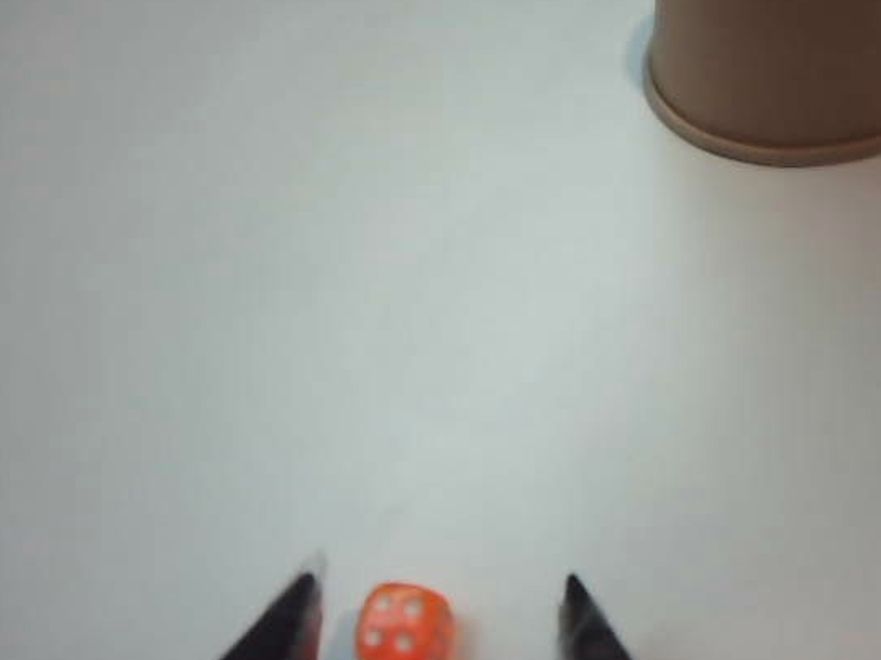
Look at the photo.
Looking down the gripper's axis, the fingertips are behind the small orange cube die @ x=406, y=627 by 0.008 meters.
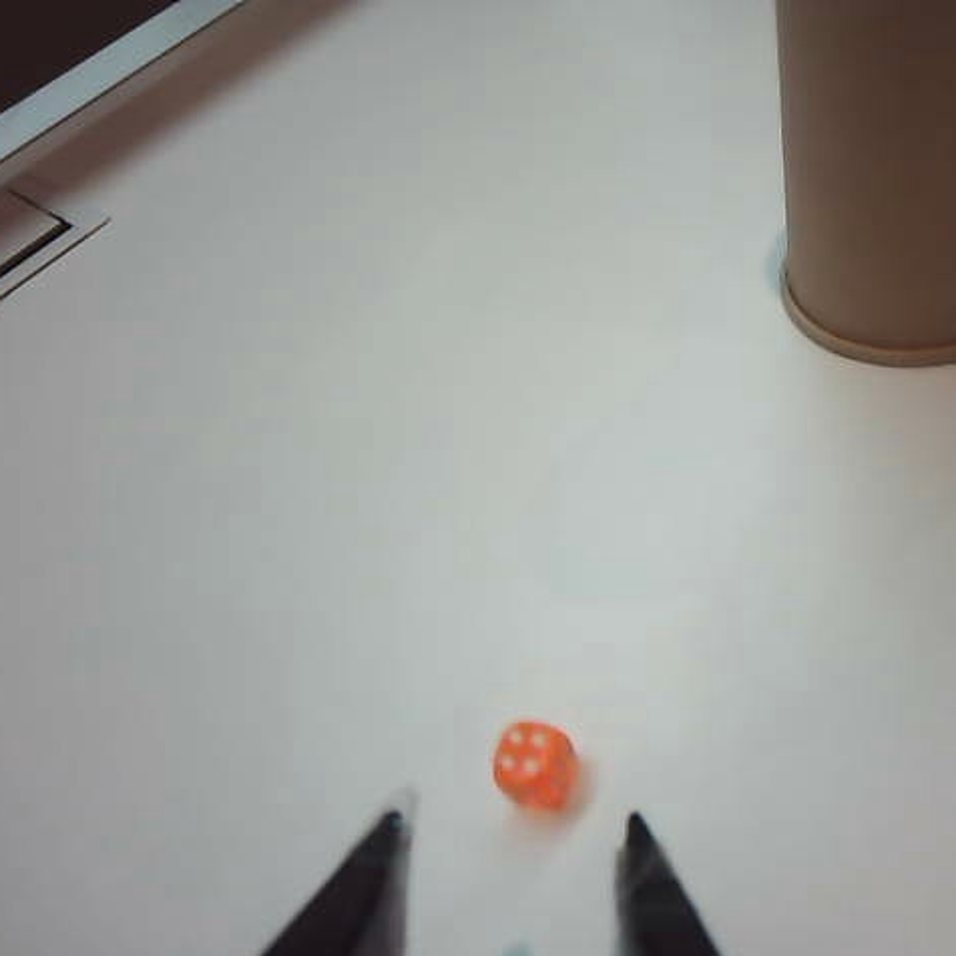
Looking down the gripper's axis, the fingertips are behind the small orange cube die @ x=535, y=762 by 0.053 meters.
